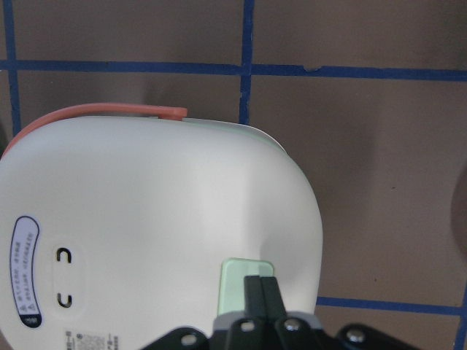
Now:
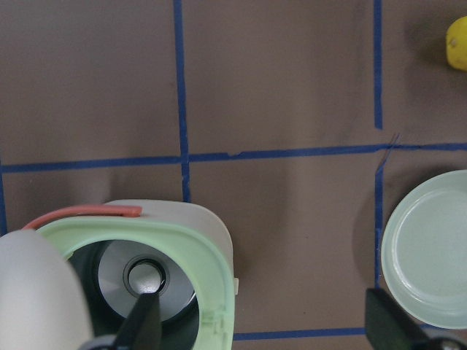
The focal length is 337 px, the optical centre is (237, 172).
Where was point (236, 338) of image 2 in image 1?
hidden
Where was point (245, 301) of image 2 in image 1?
hidden
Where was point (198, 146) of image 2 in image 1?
[266, 56]
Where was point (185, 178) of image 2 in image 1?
[245, 94]
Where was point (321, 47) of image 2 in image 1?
out of view
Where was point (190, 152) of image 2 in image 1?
[253, 62]
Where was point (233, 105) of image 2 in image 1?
out of view
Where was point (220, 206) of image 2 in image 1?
[285, 137]
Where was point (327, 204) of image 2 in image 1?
[426, 147]
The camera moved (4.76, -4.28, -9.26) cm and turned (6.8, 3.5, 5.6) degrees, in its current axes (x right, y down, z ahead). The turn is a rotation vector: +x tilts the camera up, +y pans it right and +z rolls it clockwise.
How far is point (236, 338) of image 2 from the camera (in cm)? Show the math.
Match in image 1: hidden, so can't triangulate
Depth by eye ≈ 44.8 cm
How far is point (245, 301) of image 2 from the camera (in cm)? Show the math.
Match in image 1: hidden, so can't triangulate
Depth by eye ≈ 44.4 cm
